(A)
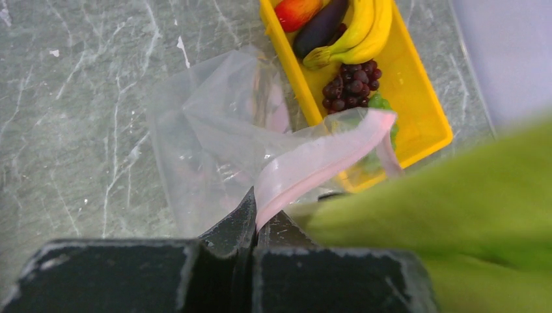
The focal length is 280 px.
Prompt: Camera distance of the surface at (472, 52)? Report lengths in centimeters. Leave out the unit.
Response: 64.9

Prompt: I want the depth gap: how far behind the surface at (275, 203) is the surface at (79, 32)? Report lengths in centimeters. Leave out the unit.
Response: 30.9

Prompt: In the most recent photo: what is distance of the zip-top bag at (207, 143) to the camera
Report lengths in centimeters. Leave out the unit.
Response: 45.0

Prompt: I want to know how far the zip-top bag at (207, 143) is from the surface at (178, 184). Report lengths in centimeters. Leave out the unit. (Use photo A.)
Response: 7.8

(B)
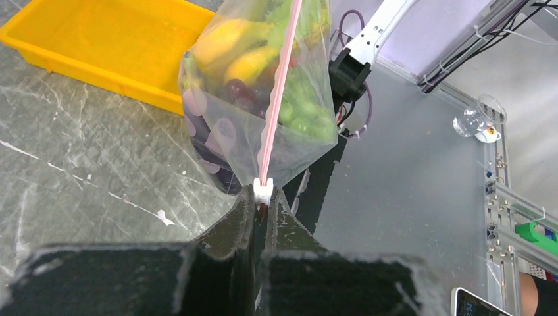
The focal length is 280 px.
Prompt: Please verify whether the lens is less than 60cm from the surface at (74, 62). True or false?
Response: True.

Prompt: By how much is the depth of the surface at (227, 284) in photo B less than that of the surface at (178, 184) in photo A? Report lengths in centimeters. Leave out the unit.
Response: 38.4

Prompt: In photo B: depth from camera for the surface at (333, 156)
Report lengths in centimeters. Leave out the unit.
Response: 59.6

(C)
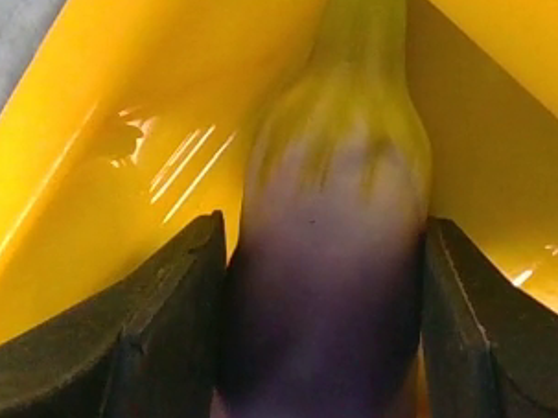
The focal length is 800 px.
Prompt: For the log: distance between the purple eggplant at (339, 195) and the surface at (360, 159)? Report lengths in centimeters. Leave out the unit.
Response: 0.6

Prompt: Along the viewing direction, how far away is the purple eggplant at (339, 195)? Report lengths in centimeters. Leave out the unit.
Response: 12.3

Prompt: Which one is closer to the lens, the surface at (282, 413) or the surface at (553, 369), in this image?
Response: surface at (553, 369)

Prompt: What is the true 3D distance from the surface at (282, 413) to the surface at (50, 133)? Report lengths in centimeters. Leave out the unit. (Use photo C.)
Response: 5.6

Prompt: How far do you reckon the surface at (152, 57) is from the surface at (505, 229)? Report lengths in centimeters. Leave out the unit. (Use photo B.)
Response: 86.8

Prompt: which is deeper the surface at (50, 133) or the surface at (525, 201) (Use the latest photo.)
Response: surface at (525, 201)

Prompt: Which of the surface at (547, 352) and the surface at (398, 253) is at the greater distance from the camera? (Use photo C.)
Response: surface at (398, 253)

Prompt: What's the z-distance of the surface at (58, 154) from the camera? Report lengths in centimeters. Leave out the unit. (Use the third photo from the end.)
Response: 39.4

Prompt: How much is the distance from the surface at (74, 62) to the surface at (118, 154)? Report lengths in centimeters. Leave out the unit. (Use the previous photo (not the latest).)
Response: 16.2

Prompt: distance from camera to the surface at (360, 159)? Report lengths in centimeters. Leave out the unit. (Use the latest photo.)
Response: 12.2

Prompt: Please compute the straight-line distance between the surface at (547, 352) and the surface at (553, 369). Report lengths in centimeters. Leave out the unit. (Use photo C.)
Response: 0.6

